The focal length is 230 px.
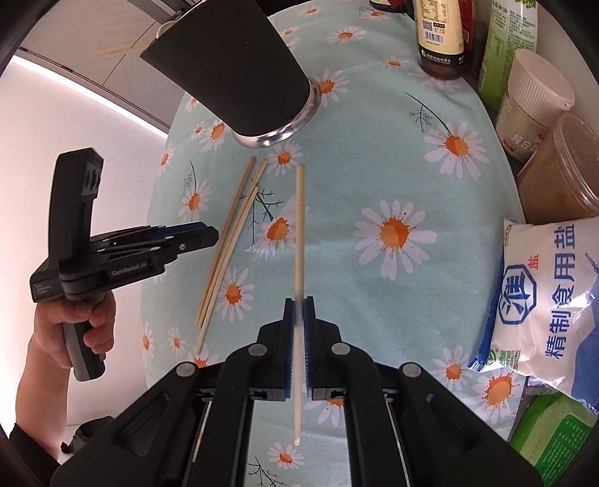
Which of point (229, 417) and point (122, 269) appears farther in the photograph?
point (122, 269)

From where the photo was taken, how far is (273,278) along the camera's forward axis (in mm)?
200

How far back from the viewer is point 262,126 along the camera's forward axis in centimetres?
21.3

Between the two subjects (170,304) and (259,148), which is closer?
(259,148)

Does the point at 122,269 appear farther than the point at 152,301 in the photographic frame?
No

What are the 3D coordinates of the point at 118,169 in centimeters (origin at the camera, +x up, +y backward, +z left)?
(49.6, -105.7, 112.5)

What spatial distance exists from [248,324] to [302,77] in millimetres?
255

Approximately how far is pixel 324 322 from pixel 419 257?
0.096 metres

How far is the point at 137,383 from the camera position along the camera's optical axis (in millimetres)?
1055

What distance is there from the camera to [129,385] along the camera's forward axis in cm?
99.2

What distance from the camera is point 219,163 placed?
0.858ft

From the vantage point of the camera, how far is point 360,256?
17.1 cm

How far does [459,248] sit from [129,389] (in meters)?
1.739

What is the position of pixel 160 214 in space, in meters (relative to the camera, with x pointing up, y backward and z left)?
(0.051, -0.302, 0.207)

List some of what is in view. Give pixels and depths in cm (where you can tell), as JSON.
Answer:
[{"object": "table", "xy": [374, 157], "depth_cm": 17.9}, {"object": "salt bag", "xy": [547, 300]}, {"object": "single chopstick", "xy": [300, 225]}]

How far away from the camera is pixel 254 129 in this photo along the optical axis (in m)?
0.218

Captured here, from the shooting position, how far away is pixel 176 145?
1.069 ft

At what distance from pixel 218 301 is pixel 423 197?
0.701 feet
